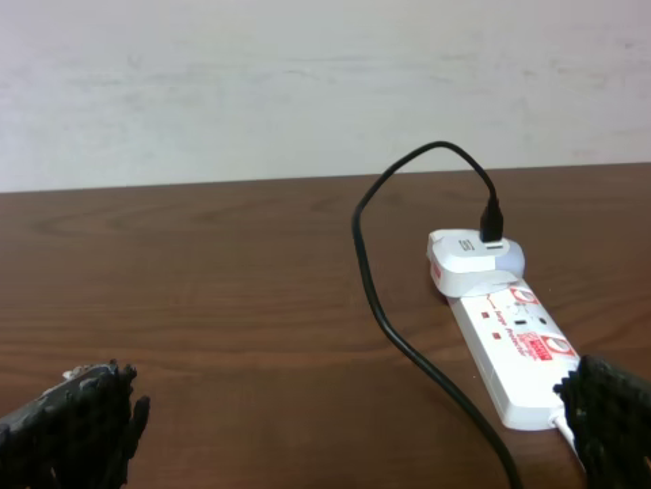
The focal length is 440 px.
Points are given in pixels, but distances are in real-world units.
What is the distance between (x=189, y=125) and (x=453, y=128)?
0.348 metres

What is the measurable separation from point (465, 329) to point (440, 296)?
0.052 m

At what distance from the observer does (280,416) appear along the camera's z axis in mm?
284

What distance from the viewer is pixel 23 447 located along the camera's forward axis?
0.223ft

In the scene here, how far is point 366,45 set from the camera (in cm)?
53.0

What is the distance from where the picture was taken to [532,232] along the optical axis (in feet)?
1.521

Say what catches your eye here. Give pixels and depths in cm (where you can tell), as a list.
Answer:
- cable (376, 299)
- adapter (476, 258): 33.0 cm

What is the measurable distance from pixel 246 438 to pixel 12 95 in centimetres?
52.0

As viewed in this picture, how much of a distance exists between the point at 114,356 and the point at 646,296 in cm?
43.8

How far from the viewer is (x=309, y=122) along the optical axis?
576mm

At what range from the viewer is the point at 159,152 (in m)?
0.585

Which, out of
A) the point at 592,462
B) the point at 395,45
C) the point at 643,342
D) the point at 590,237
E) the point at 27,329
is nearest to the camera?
the point at 592,462

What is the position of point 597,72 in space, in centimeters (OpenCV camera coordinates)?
(35.2, -22.2, 55.3)

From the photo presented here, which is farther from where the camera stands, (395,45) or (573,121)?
(573,121)

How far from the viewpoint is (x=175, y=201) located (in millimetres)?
565

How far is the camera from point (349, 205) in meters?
0.532

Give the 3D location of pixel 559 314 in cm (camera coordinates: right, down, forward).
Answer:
(19.2, 5.7, 35.3)

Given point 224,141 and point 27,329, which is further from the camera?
point 224,141
